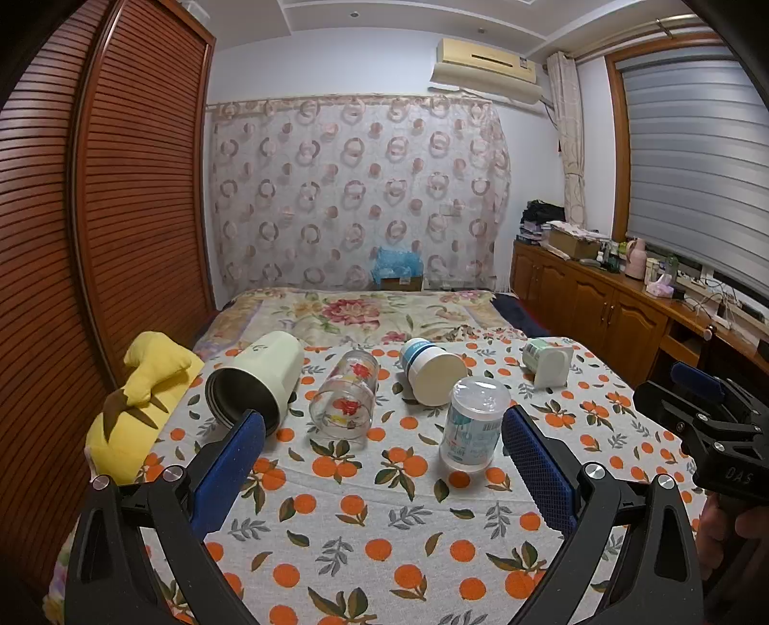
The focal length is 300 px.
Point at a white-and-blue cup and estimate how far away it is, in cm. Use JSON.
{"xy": [433, 370], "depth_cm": 33.4}
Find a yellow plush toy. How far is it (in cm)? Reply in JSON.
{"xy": [140, 404], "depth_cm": 40.1}
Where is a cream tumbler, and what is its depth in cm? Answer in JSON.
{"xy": [255, 378], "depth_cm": 25.9}
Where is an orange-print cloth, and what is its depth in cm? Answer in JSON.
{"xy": [385, 519], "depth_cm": 21.2}
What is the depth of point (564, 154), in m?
1.65
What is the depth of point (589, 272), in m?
1.38
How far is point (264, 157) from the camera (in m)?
1.78
